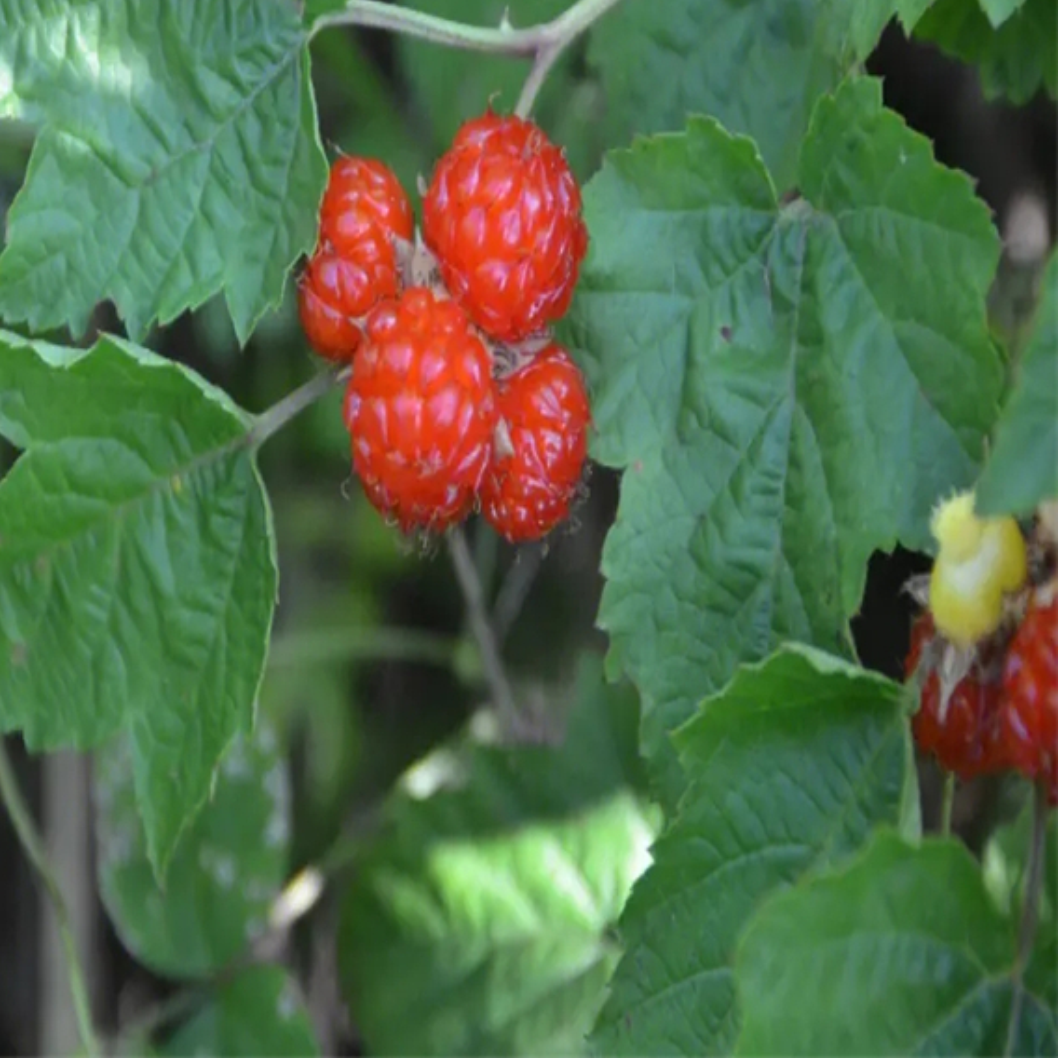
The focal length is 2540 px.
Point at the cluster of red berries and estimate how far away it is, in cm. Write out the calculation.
Pixel: (455, 332)
Edges: (459, 131), (470, 511)
Apparent span = sqrt((470 - 459)^2 + (511 - 131)^2) = 380 px
Actual span: about 2.4 cm
Distance from the camera = focal length * actual span / apparent span = 2540 * 2.4 / 380 = 16.0 cm
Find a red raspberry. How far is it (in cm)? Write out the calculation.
Pixel: (420, 410)
Edges: (420, 287), (421, 528)
Apparent span = sqrt((421 - 420)^2 + (528 - 287)^2) = 241 px
Actual span: about 1.5 cm
Distance from the camera = focal length * actual span / apparent span = 2540 * 1.5 / 241 = 15.8 cm
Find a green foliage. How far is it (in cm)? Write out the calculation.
Pixel: (773, 380)
Edges: (662, 760), (863, 79)
Apparent span = sqrt((863 - 662)^2 + (760 - 79)^2) = 710 px
Actual span: about 4.6 cm
Distance from the camera = focal length * actual span / apparent span = 2540 * 4.6 / 710 = 16.5 cm
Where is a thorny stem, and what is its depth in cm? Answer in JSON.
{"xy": [591, 2], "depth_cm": 16.5}
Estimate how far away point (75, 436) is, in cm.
16.7
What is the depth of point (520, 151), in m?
0.16
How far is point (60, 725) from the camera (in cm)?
17.1
